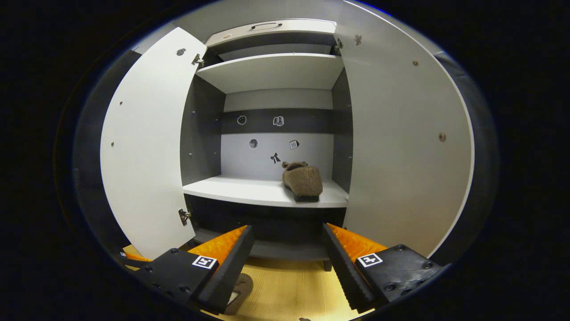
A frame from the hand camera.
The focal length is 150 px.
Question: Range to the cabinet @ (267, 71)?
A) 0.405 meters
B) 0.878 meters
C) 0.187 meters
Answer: A)

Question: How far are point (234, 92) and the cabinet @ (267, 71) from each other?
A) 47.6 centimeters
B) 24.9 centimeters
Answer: B)

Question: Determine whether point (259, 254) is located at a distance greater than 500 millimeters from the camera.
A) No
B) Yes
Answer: A)

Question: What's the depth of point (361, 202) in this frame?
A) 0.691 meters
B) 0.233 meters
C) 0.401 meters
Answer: B)

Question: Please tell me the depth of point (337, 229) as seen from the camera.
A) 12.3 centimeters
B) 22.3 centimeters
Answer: A)

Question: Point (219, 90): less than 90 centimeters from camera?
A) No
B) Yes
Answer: B)

